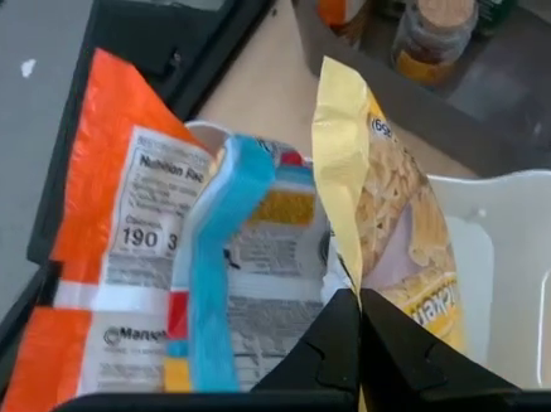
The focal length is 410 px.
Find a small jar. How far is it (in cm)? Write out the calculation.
Pixel: (438, 23)
Endpoints: (400, 23), (465, 48)
Apparent size = sqrt((465 - 400)^2 + (48 - 23)^2) = 70 px
Actual size ≈ 4.0 cm
Distance = focal length * actual size / apparent size = 410 * 4.0 / 70 = 23.4 cm
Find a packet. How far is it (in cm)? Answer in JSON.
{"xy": [247, 304], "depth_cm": 13.9}
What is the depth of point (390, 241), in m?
0.125
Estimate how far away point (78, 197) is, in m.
0.120
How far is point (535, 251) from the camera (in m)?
0.215
